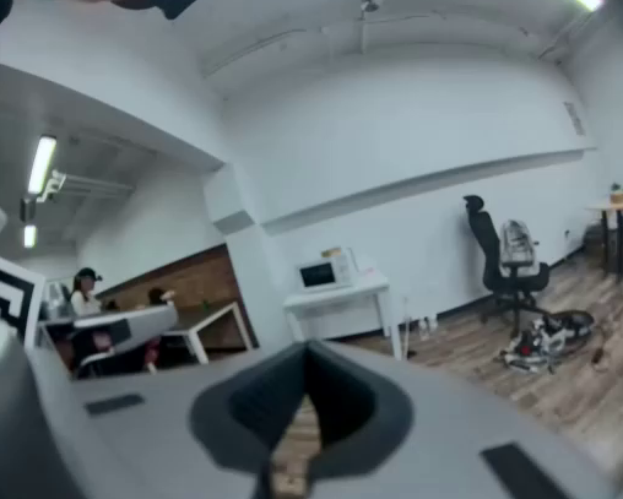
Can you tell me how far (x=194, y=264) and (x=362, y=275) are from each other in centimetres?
211.3

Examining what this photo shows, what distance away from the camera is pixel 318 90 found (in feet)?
5.174

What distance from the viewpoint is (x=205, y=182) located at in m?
1.692

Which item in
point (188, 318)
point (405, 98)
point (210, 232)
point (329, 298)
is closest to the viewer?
point (329, 298)

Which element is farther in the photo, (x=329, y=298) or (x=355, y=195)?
(x=355, y=195)

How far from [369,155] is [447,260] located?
4.218 ft

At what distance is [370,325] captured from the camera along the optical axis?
71.95 inches

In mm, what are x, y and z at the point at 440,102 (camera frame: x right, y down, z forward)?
(1333, -1507, 1367)

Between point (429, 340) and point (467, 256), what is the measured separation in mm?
933

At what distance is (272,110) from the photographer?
1673mm

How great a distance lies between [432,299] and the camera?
1.689 metres

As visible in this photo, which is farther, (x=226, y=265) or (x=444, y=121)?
(x=226, y=265)

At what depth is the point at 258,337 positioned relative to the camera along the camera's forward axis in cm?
188.8

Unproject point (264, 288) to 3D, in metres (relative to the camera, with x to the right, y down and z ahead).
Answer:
(-0.481, 0.401, 1.815)

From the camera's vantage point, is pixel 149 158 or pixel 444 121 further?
pixel 149 158

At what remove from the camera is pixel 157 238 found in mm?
2160

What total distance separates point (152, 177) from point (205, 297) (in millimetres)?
1970

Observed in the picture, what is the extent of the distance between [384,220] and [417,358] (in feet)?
4.196

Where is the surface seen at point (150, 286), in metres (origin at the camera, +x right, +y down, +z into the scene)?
(-2.699, 0.613, 2.446)

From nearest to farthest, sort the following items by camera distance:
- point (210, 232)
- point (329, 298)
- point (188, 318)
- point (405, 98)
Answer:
1. point (329, 298)
2. point (405, 98)
3. point (188, 318)
4. point (210, 232)

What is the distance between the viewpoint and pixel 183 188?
2.013 metres

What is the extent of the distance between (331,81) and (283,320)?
2569 mm

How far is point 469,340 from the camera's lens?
1214 mm
